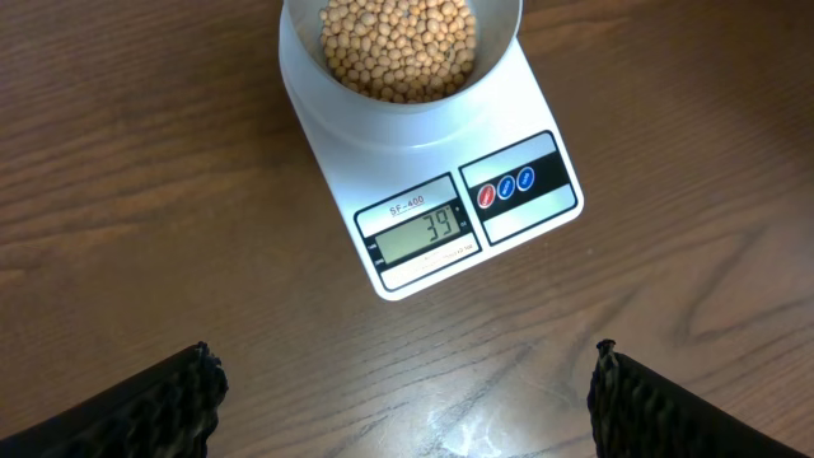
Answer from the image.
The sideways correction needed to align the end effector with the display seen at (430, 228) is 13 mm right.
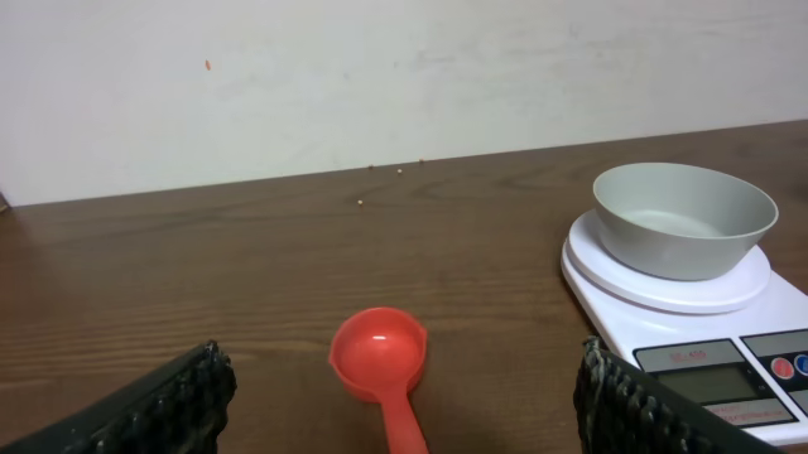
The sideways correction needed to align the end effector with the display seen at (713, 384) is 184 mm right.
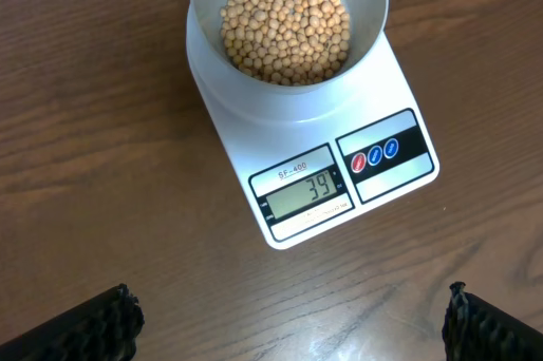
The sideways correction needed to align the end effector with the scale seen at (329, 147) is 26 mm right.
